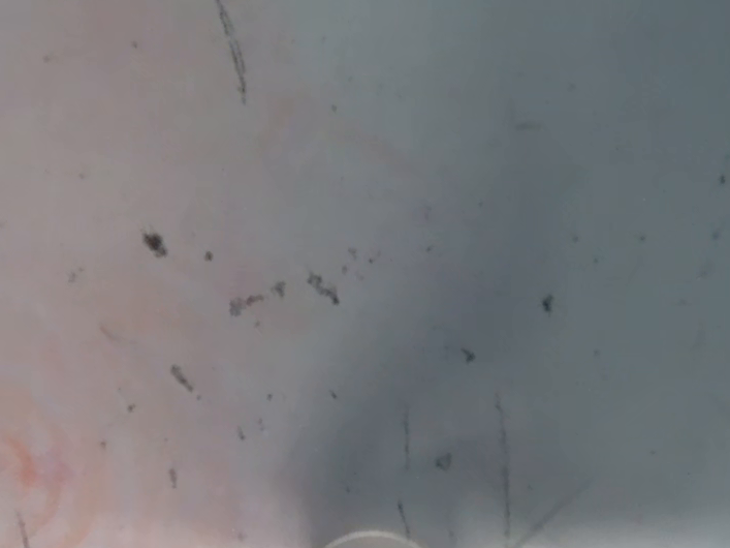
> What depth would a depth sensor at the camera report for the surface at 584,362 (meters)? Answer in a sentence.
From where the picture was taken, the surface at 584,362 is about 0.112 m away.
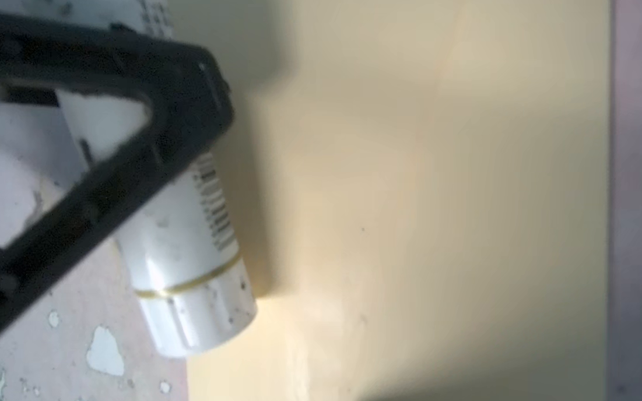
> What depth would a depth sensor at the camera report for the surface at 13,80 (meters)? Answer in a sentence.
From where the picture was taken, the surface at 13,80 is about 0.067 m away.
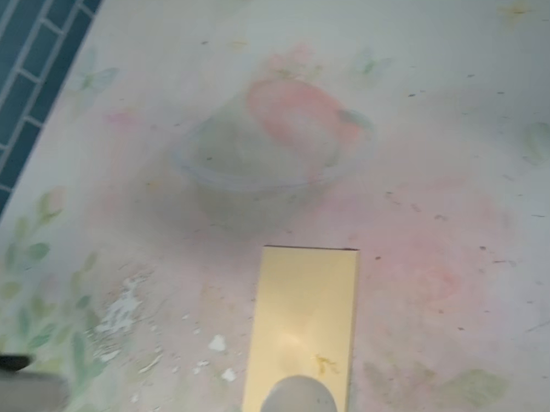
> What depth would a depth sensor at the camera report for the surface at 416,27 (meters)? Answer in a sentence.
From where the picture was taken, the surface at 416,27 is about 0.426 m away.
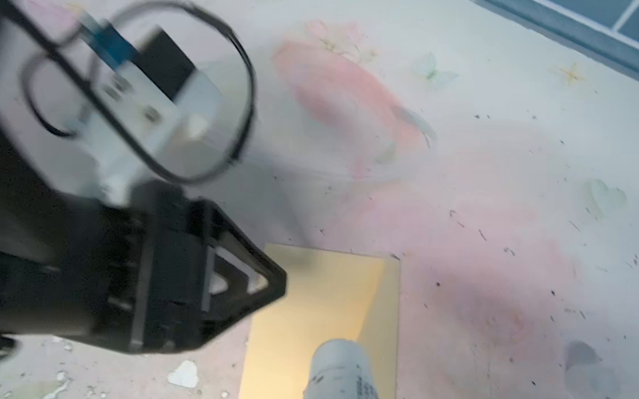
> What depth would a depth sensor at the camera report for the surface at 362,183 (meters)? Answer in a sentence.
From where the picture was taken, the surface at 362,183 is about 0.344 m away.
